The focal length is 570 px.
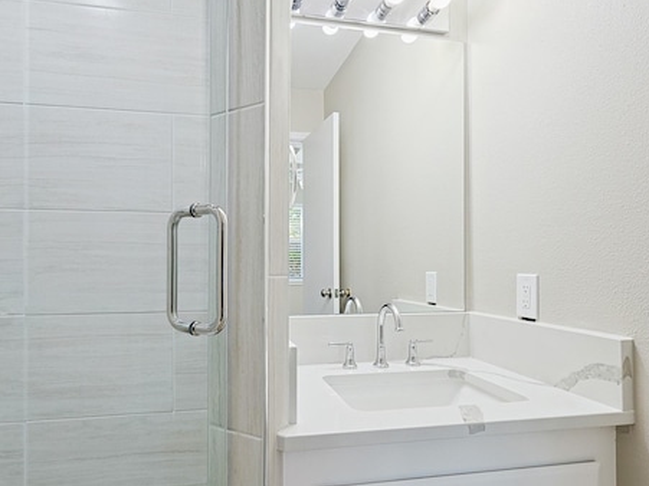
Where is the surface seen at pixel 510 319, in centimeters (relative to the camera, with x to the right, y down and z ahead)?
(52, 22, 165)

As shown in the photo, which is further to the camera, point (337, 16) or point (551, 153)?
point (337, 16)

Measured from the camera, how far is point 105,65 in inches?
48.5

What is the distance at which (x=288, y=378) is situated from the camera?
1.10m

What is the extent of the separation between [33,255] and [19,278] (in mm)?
53

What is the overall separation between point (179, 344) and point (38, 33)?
70 cm

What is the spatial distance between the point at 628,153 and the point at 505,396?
625 millimetres

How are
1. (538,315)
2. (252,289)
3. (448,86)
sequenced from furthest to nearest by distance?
(448,86), (538,315), (252,289)

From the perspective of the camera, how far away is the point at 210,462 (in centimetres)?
116

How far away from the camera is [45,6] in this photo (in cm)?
117

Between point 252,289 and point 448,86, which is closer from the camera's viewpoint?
point 252,289

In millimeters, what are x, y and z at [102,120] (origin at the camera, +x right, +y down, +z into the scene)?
(-477, -264, 1211)

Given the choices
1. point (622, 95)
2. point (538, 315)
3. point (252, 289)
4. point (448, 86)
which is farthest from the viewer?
point (448, 86)

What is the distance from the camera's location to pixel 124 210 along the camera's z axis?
120 cm

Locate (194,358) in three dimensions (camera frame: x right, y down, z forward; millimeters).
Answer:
(-275, 246, 1186)

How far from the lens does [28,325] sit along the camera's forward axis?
1.07 meters

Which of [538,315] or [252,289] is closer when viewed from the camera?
[252,289]

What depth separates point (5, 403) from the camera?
1.03m

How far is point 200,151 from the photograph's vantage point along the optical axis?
1.22 m

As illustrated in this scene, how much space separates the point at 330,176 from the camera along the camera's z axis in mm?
1792

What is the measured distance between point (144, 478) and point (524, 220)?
46.3 inches

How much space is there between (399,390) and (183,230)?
752 millimetres

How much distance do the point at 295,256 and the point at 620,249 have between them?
33.5 inches
